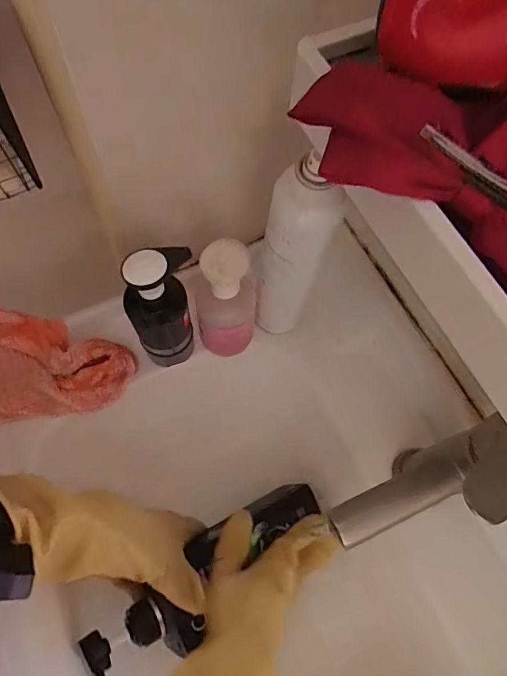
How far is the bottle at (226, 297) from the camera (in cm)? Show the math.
Edge pixels: (225, 238), (225, 356)
Physical span ≈ 11.3 cm
Span in pixels = 356 − 238 = 118 px
Focal length ≈ 460 px
Depth = focal length × physical span ÷ span in pixels = 460 × 11.3 ÷ 118 = 44.1 cm
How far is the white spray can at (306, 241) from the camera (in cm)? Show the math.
Edge pixels: (323, 178), (257, 325)
Physical span ≈ 13.7 cm
Span in pixels = √((323 − 257)² + (325 − 178)²) = 161 px
Depth = focal length × physical span ÷ span in pixels = 460 × 13.7 ÷ 161 = 39.1 cm
